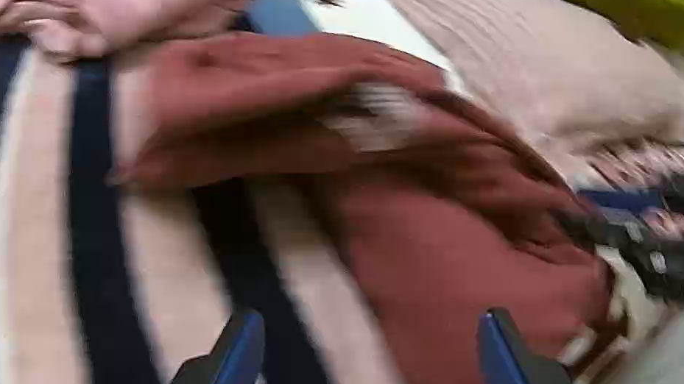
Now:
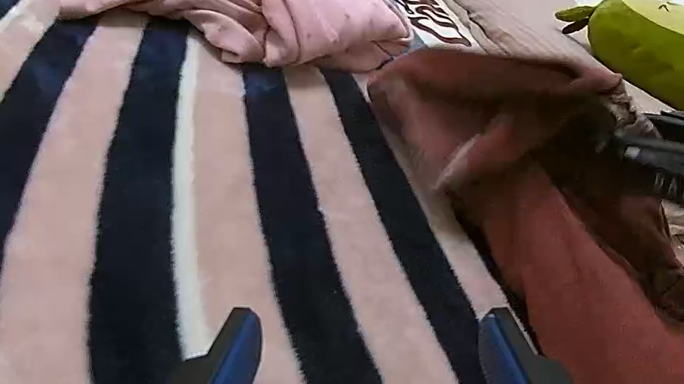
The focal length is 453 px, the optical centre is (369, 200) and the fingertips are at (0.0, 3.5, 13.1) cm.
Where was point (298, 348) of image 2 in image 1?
[87, 334]
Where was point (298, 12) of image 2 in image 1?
out of view
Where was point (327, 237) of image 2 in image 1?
[125, 220]
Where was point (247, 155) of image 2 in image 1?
[63, 152]
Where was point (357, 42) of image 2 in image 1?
[187, 9]
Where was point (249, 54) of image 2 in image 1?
[75, 51]
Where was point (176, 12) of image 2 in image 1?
[13, 28]
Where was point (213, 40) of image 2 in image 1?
[44, 46]
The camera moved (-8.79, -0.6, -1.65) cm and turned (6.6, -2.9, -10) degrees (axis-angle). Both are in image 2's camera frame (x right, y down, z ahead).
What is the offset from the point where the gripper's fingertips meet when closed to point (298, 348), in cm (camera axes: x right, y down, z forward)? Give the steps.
In image 1: (87, 334)
Lens distortion: too large to triangulate
Estimated depth ~ 16.3 cm
Right of the camera ~ -2.7 cm
Down from the camera ~ 5.6 cm
Offset = (right, down, depth) - fingertips = (-2.7, 5.6, 16.3) - (0.0, 3.5, 13.1) = (-2.7, 2.1, 3.2) cm
Would closing now pinch that exact spot? no
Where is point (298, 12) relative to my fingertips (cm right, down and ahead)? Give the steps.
In image 1: out of view, so can't triangulate
Estimated depth ~ 28.1 cm
Right of the camera ~ -4.8 cm
Down from the camera ~ -12.5 cm
Offset = (right, down, depth) - fingertips = (-4.8, -12.5, 28.1) - (0.0, 3.5, 13.1) = (-4.8, -16.0, 15.0) cm
Would closing now pinch that exact spot? no
